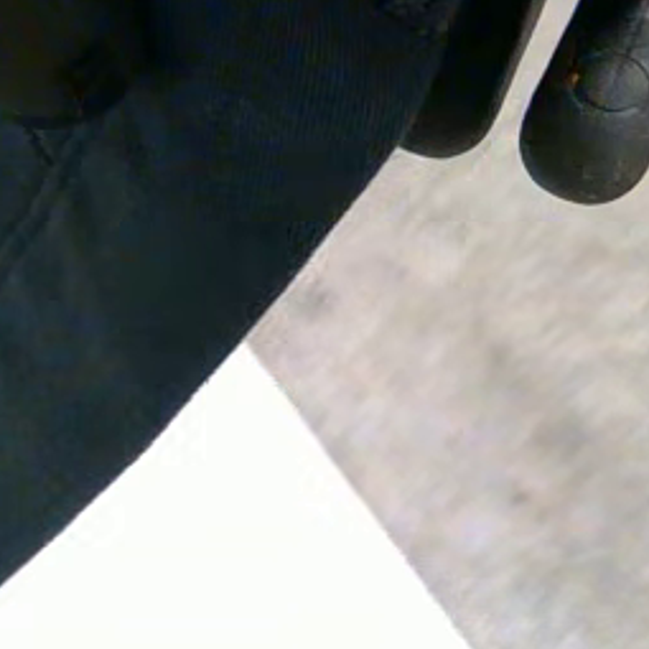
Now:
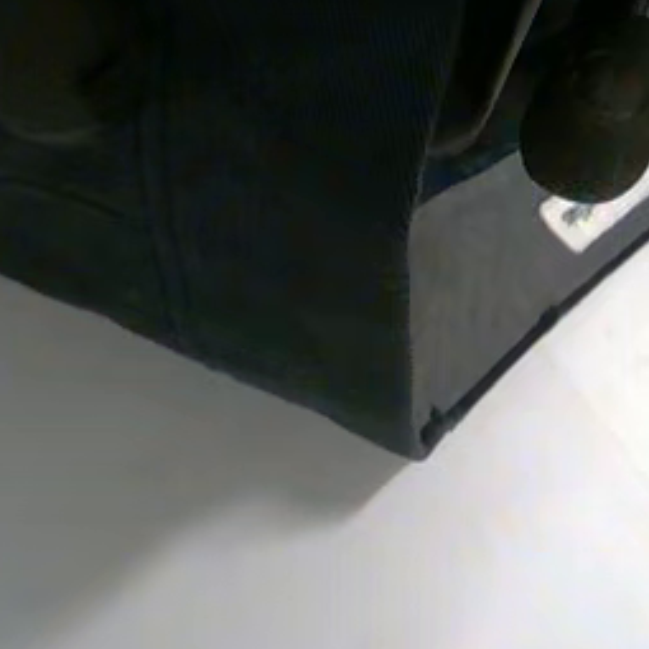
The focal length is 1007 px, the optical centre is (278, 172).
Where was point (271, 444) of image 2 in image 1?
out of view
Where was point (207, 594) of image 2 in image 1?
out of view
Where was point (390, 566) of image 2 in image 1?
out of view
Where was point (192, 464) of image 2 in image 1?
out of view
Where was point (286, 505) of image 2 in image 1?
out of view
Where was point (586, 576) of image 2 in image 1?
out of view
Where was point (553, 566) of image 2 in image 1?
out of view
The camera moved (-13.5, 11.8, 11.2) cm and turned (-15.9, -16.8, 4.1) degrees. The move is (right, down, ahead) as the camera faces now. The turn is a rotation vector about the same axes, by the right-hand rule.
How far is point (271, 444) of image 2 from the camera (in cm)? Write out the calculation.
Same point in image 1: out of view, so can't triangulate
Depth: about 19.3 cm
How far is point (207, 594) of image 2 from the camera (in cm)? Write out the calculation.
Same point in image 1: out of view, so can't triangulate
Depth: about 17.2 cm
